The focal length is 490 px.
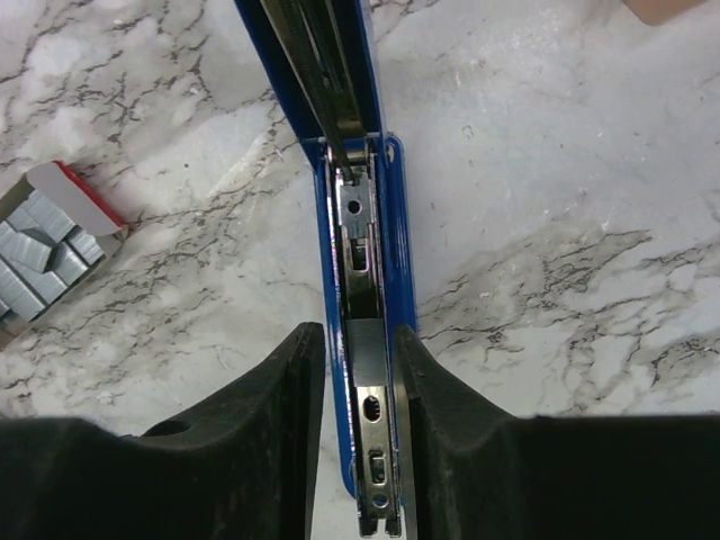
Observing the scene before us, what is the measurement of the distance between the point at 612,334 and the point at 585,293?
0.067 ft

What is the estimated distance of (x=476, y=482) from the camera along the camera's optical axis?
4.3cm

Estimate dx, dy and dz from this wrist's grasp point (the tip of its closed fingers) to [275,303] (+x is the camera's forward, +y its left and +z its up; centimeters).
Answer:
(4.7, 3.3, 0.7)

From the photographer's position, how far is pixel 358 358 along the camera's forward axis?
0.538 feet

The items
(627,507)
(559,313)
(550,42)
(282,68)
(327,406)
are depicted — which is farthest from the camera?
(327,406)

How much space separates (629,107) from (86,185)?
0.202 m

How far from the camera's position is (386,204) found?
0.164 meters

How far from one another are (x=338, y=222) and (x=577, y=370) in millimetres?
112

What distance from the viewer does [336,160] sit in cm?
14.8

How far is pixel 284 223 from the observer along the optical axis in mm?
187

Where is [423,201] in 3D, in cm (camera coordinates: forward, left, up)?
(17.9, -2.3, 2.5)

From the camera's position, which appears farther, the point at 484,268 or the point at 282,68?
the point at 484,268

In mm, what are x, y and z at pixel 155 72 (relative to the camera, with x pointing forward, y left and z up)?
(179, 74, 72)

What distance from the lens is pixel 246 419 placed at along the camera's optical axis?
7.8 centimetres

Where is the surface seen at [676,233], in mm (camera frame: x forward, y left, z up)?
(172, -115, 13)

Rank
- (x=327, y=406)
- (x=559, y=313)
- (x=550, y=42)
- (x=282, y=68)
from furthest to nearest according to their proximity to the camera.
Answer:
(x=327, y=406)
(x=559, y=313)
(x=550, y=42)
(x=282, y=68)

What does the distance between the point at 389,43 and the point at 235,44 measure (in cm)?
5.4

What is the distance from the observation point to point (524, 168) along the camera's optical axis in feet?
0.566

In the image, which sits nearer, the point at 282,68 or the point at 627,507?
the point at 627,507

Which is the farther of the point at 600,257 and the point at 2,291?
the point at 2,291

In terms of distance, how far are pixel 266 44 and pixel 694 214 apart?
0.517 ft

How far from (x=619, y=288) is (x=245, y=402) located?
15.0 cm

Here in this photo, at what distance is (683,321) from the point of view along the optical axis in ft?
0.589

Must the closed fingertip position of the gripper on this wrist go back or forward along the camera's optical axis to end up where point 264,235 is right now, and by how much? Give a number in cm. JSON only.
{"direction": "forward", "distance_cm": 4.0}

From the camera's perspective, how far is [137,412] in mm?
215

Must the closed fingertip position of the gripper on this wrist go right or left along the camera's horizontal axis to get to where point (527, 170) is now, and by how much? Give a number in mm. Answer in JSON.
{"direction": "right", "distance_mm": 61}

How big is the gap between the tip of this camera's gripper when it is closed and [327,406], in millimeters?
68
